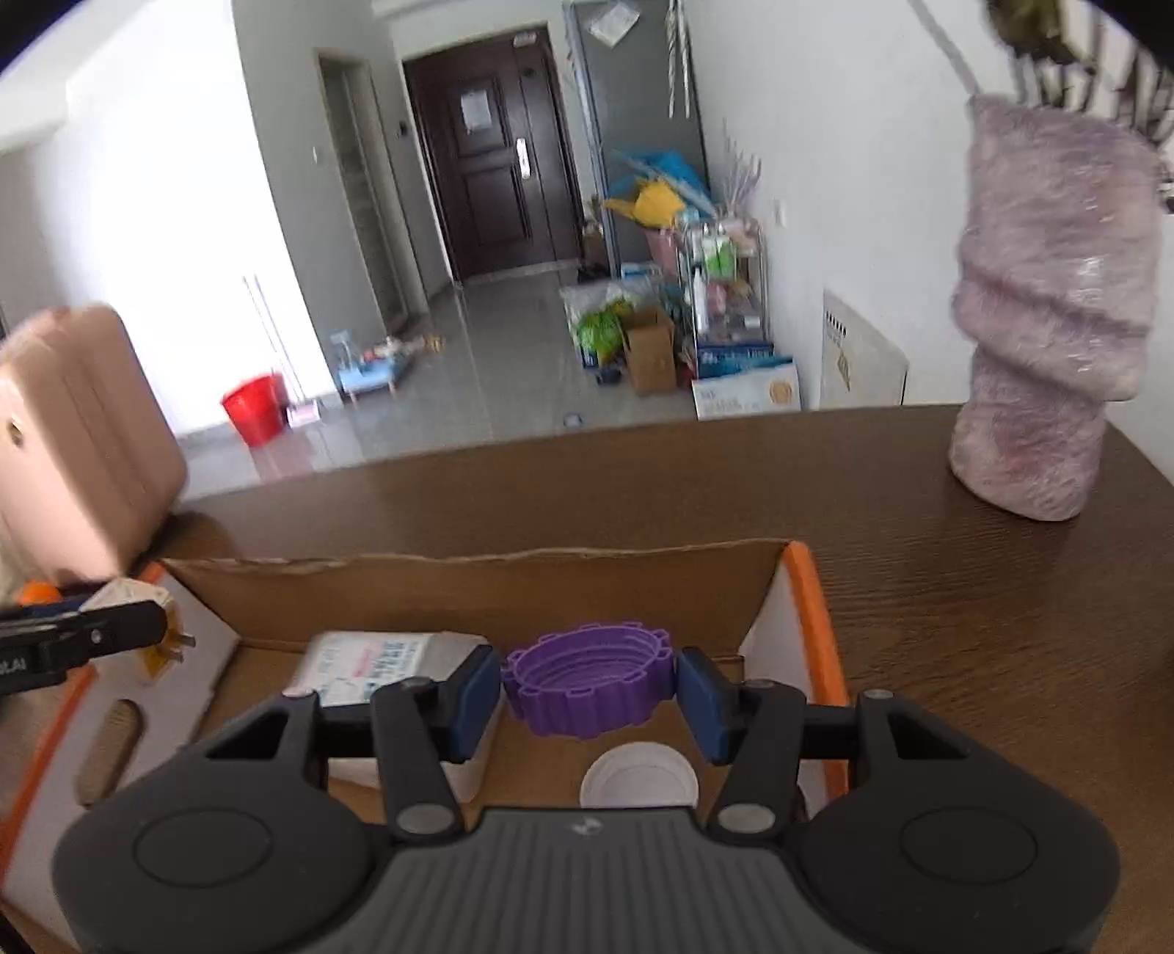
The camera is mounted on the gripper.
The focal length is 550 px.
I'm about to grab the cardboard box at 650,352. How wide is it? A rough figure will do.
18cm
Who's closer to the camera, the cardboard box at 650,352 or the white plastic container at 344,667?
the white plastic container
Between the cardboard box at 650,352 and the white plastic container at 344,667, what's the distance? A rough figure will do.
188cm
